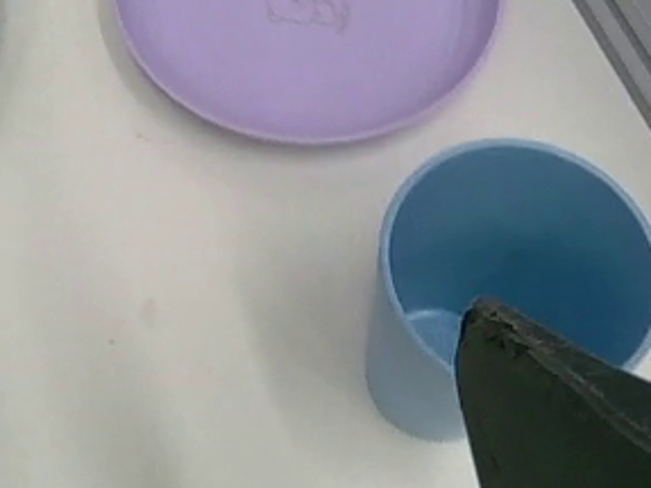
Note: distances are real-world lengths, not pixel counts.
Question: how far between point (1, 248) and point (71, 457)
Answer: I'd say 10.3 cm.

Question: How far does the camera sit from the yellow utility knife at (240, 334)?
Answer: I don't see the yellow utility knife anywhere in the frame.

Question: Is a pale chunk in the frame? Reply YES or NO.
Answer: NO

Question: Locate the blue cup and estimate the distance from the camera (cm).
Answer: (513, 280), 36.3 cm

